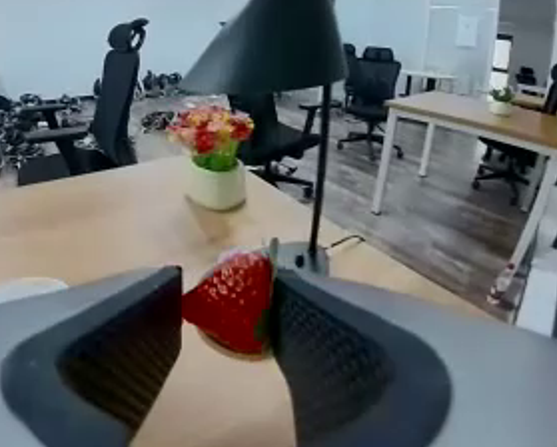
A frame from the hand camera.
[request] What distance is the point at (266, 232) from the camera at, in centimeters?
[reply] 53.7 cm
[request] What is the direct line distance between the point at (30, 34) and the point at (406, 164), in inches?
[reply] 214.2 in
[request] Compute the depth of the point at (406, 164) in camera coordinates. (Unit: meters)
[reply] 2.876 m
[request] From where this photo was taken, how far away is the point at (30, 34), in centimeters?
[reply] 299.3 cm
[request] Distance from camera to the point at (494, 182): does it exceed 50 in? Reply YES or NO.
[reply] YES
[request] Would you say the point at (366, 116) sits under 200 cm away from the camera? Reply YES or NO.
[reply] NO
